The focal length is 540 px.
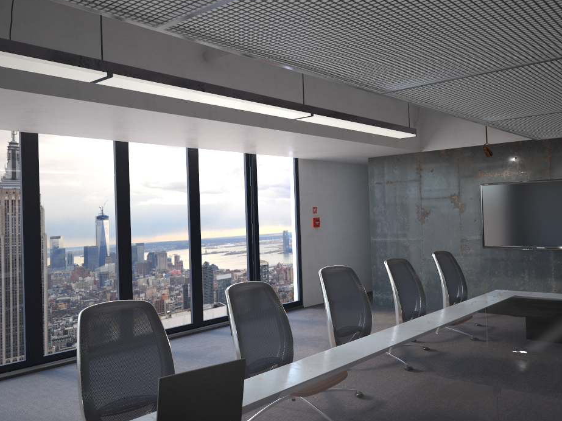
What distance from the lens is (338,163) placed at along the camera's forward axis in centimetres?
1020

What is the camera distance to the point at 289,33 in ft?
7.15

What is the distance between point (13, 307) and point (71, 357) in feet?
2.93

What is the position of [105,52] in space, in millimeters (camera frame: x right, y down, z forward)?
(-1442, -1295, 4409)

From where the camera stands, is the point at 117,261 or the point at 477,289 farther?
the point at 477,289

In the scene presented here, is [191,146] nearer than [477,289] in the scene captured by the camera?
Yes

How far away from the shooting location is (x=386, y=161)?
9.13 m

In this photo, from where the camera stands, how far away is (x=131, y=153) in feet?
22.5

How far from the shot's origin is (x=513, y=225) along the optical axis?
7677 millimetres

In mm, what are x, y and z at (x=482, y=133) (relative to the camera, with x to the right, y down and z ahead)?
(3011, -1151, 8068)

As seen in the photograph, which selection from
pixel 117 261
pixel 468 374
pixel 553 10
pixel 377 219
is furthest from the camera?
pixel 377 219

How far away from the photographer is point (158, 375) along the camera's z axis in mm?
2726

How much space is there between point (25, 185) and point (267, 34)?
4540 mm

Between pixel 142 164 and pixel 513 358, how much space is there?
521 centimetres

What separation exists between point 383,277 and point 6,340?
5.83 metres

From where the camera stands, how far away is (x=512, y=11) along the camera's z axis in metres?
2.02

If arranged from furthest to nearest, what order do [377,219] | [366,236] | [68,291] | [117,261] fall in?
[366,236] → [377,219] → [117,261] → [68,291]

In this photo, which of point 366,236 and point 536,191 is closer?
point 536,191

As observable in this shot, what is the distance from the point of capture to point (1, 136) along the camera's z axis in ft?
18.5

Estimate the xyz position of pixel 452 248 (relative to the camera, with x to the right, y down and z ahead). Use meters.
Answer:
(2.66, 0.59, 8.40)

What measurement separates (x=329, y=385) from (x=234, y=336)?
0.72 meters

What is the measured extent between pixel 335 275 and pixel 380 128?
2.09 metres

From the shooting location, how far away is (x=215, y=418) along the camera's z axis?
2.05 m
